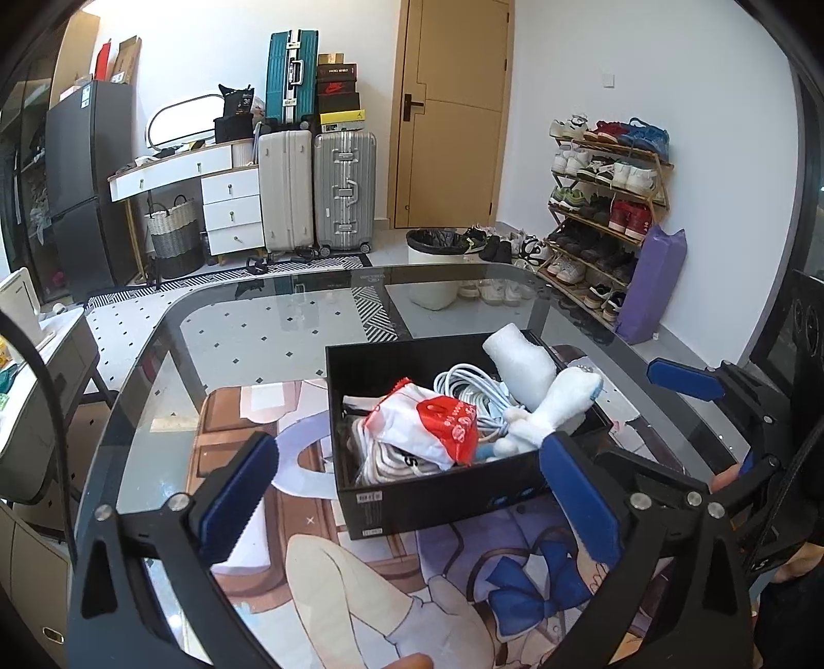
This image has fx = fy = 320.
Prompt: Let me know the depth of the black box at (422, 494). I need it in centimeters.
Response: 15.3 centimeters

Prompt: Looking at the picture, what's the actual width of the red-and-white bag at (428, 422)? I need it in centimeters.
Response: 5.8 centimeters

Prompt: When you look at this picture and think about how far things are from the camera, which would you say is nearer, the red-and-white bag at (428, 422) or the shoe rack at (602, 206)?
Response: the red-and-white bag

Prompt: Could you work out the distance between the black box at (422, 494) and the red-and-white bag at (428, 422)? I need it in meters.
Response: 0.039 meters

